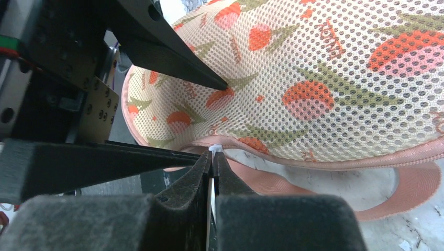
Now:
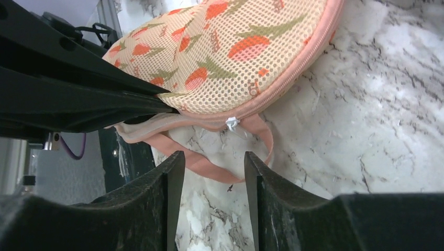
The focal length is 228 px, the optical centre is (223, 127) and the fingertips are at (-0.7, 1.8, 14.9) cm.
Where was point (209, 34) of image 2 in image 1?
[315, 28]
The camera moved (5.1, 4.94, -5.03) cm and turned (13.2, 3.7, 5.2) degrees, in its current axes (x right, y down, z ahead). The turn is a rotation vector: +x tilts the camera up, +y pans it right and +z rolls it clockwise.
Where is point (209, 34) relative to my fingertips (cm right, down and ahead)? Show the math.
Same point in image 1: (315, 28)
Lens distortion: small
With the camera's turn undone = (315, 28) rotated by (-13.2, -3.7, -5.2) degrees = (286, 81)
Disparity in x = 286 - 209 = 77 px
Pixels from centre = 286 - 223 = 63 px
Depth = (focal length * move right - pixels from centre * move ahead) / disparity = (228 * 5.1 - 63 * (-5.03)) / 77 = (1162.8 - (-316.89)) / 77 = 1479.69 / 77 = 19.2 cm
Right of the camera = (x - centre x) * depth / focal length = (209 - 223) * 19.2 / 228 = -1.2 cm
Down from the camera = (y - centre y) * depth / focal length = (34 - 127) * 19.2 / 228 = -7.8 cm
Offset = (right, down, depth) - fingertips = (-1.2, -7.8, 19.2) - (-0.7, 1.8, 14.9) = (-0.5, -9.6, 4.3) cm
Would closing now pinch that exact spot? no
